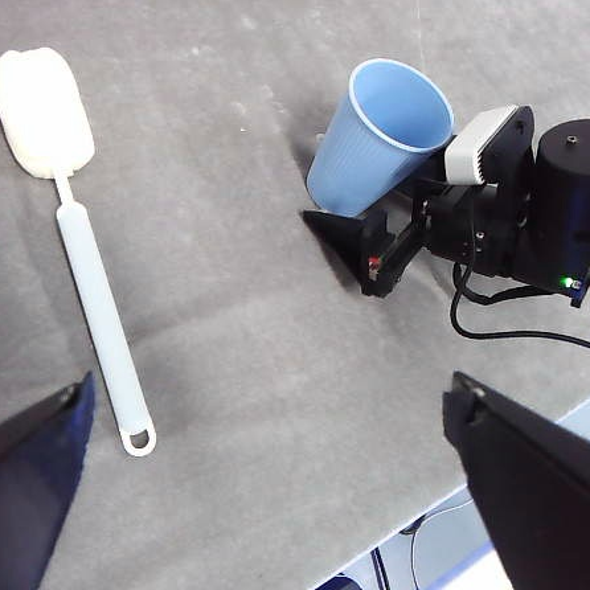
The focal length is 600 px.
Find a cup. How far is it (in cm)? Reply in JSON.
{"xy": [375, 134], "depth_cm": 39.2}
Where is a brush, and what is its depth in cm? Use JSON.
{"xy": [91, 299], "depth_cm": 36.8}
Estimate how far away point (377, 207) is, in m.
0.513
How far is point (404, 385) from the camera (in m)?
0.438
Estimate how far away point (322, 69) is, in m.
0.582
